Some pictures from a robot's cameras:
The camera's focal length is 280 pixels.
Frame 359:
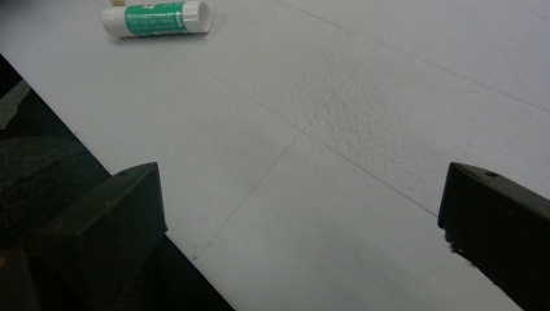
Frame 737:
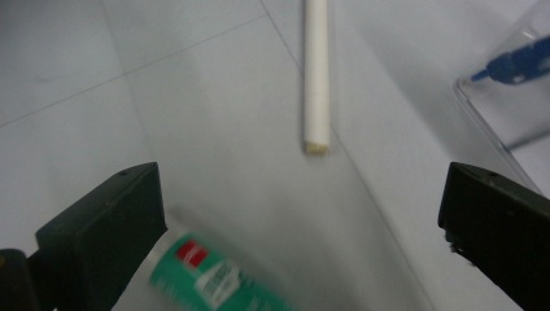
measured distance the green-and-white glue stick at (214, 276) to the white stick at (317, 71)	11.3 centimeters
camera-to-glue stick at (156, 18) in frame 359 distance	23.9 centimeters
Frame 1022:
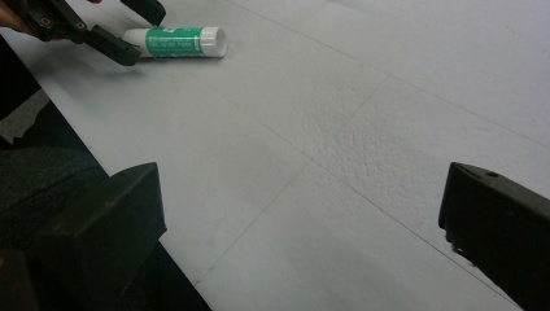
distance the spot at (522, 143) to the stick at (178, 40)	26.7 centimeters
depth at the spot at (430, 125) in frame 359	17.7 centimeters
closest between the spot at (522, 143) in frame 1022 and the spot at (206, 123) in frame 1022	the spot at (522, 143) in frame 1022
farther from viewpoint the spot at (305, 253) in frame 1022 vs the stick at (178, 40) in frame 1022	the stick at (178, 40) in frame 1022
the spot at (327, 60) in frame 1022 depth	23.4 centimeters
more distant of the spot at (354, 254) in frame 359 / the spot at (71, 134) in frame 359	the spot at (71, 134) in frame 359
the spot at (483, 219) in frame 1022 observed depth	7.5 centimeters
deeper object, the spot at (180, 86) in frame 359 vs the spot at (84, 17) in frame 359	the spot at (84, 17) in frame 359
